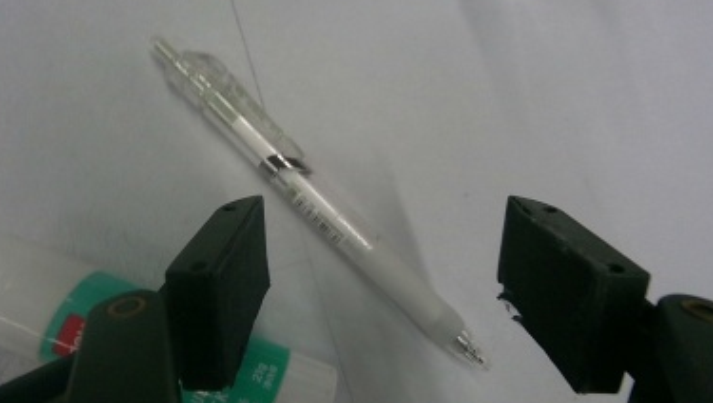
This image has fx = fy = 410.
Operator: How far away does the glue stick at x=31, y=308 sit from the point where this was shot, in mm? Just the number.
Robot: 95
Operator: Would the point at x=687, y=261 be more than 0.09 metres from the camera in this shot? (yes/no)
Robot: Yes
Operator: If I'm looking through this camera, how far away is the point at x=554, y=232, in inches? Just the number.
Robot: 3.2
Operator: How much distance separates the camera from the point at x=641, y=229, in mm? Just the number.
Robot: 160
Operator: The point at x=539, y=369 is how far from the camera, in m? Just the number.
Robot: 0.143
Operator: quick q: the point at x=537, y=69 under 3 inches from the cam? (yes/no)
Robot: No
